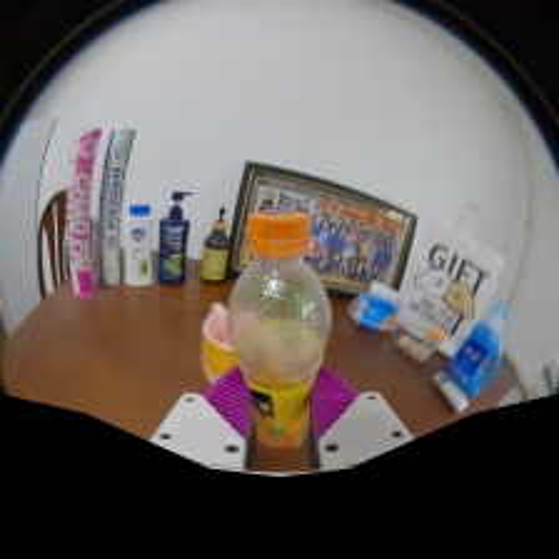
range the surface at x=383, y=378 to the surface at x=250, y=180	61.6 cm
distance from camera to the surface at x=383, y=378	39.5 cm
farther from viewpoint the surface at x=143, y=365 vs the surface at x=250, y=180	The surface at x=250, y=180
the surface at x=123, y=153/the surface at x=355, y=168 closer to camera	The surface at x=123, y=153
the surface at x=208, y=118 depth from viewpoint	54.7 cm
the surface at x=328, y=200 → the surface at x=208, y=118 length	49.4 cm
